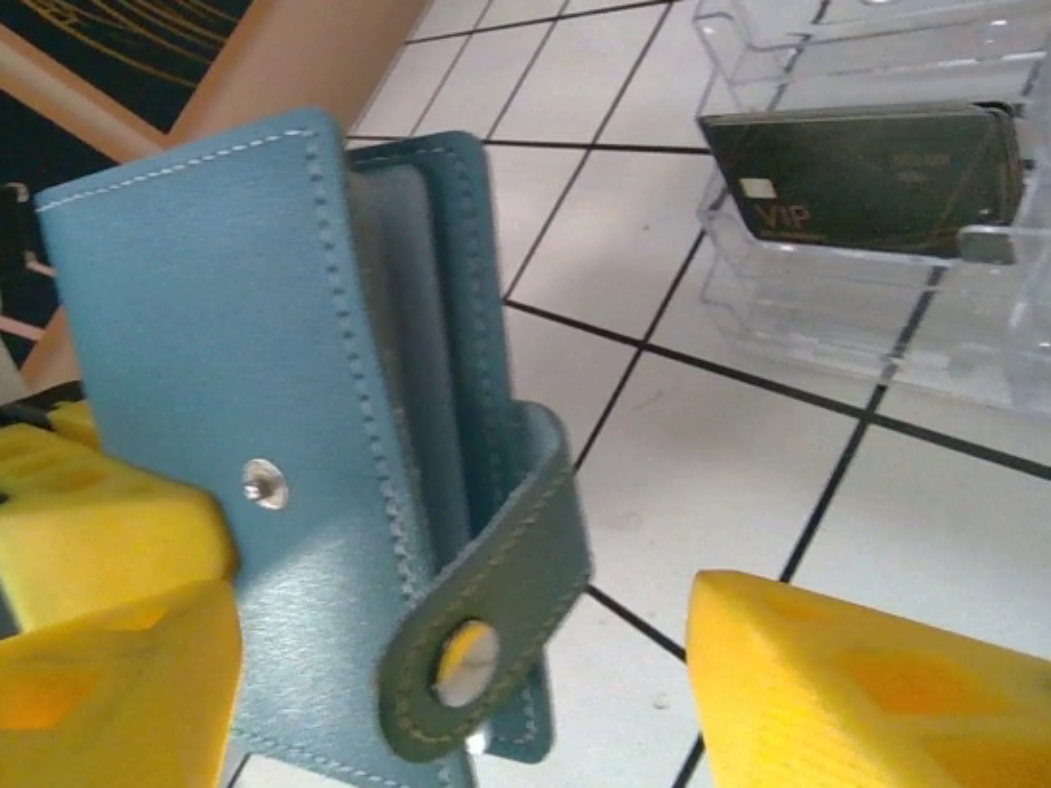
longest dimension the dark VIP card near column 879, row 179 88 mm end to end.
